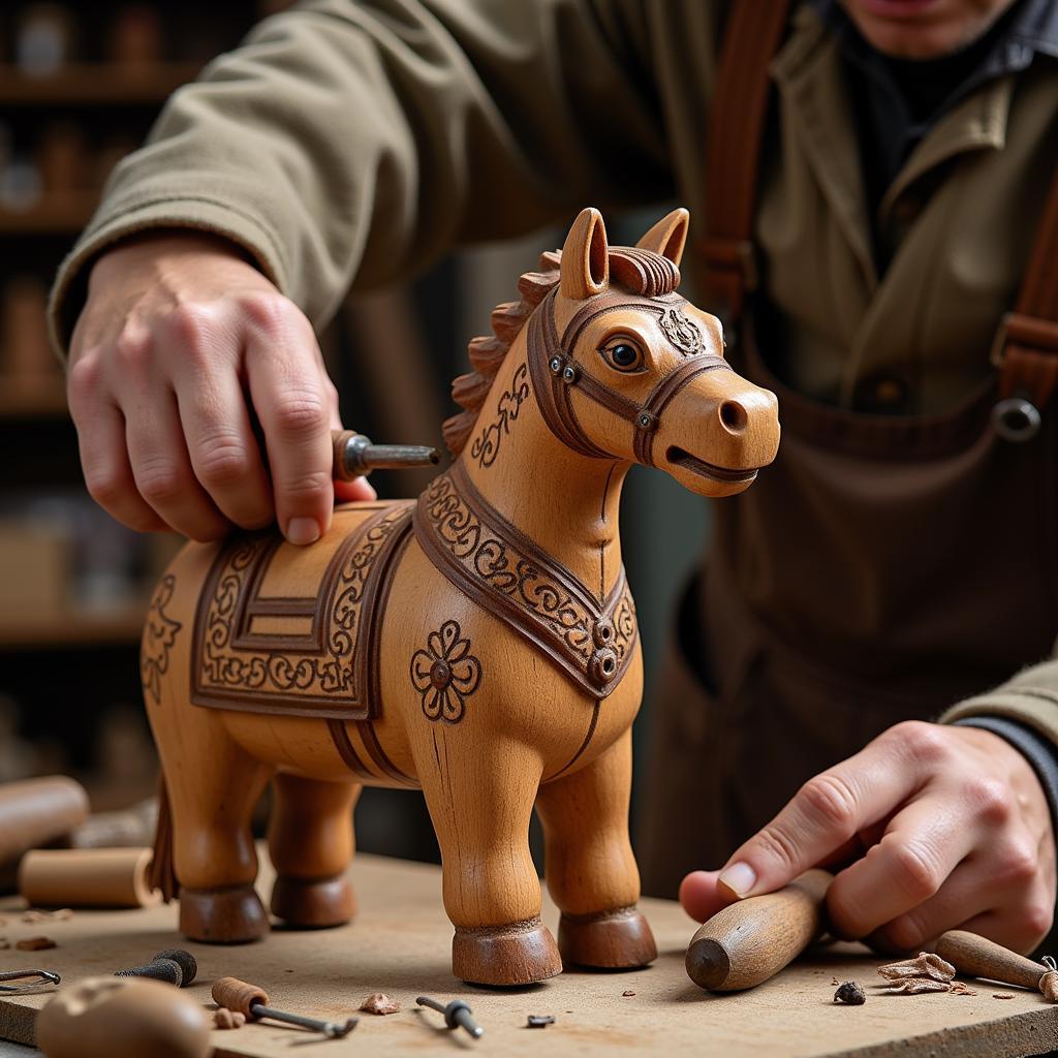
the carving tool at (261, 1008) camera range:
750 millimetres
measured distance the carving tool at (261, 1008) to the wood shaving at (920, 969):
239 millimetres
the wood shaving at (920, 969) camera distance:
804 millimetres
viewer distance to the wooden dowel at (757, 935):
784 millimetres
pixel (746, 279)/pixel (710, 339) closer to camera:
pixel (710, 339)
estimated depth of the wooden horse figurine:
783 millimetres
